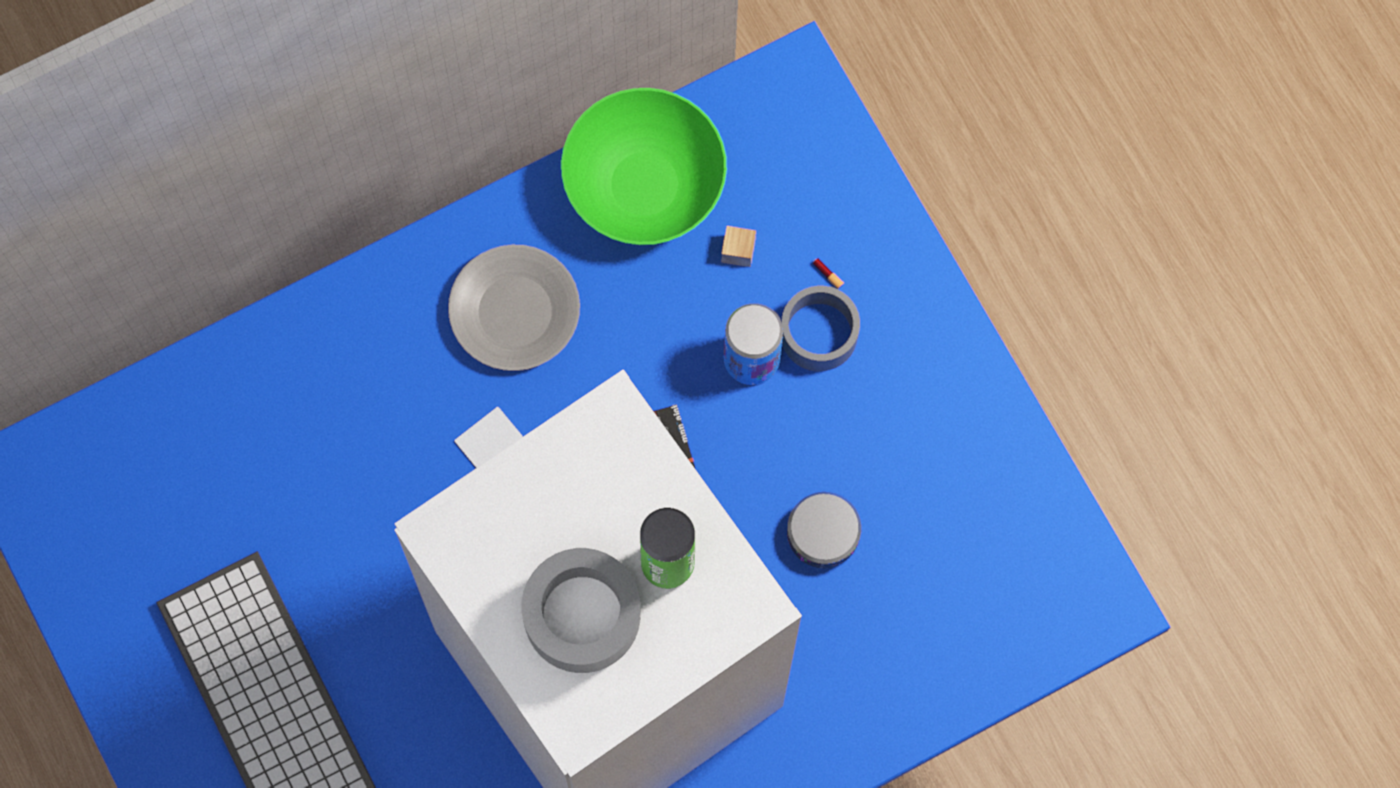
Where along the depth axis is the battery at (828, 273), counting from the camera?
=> 12.0 ft, roughly.
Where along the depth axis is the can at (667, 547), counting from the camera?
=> 9.5 ft, roughly.
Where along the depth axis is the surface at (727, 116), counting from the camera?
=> 12.2 ft, roughly.
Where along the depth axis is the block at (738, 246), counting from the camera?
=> 11.9 ft, roughly.
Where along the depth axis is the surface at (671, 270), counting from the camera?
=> 12.0 ft, roughly.
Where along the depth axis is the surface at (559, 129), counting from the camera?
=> 14.0 ft, roughly.
